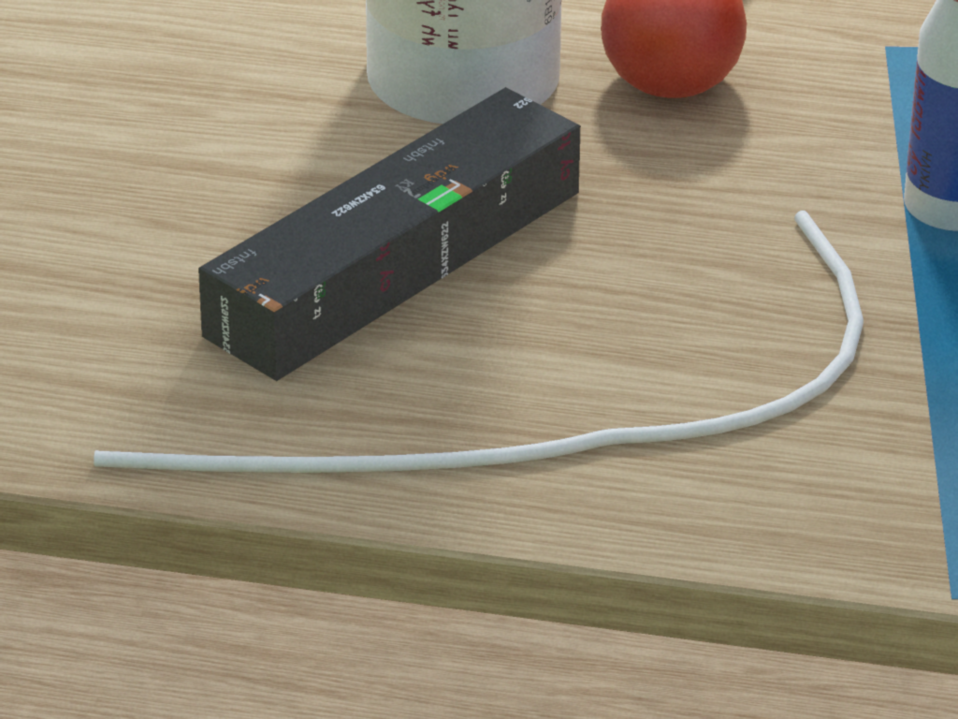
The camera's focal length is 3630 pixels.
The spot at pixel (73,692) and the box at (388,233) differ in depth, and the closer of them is the box at (388,233).
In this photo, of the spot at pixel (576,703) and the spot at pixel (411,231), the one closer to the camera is the spot at pixel (411,231).
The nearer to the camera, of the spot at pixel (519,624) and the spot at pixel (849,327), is the spot at pixel (849,327).
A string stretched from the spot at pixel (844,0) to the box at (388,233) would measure 0.32 m.
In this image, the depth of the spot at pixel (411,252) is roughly 1.50 m.
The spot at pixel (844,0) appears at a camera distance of 1.70 m.
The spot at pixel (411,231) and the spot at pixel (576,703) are 1.15 m apart.
